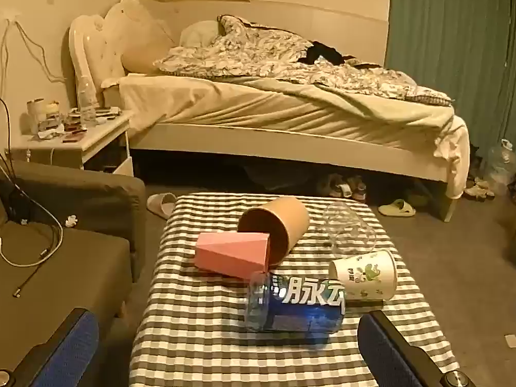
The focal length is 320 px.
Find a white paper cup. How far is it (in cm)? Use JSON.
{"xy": [368, 277], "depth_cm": 37.2}
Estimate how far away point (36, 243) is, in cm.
78.5
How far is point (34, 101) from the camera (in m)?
1.024
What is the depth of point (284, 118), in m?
1.415
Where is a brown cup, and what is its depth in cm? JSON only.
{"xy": [285, 219], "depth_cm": 43.0}
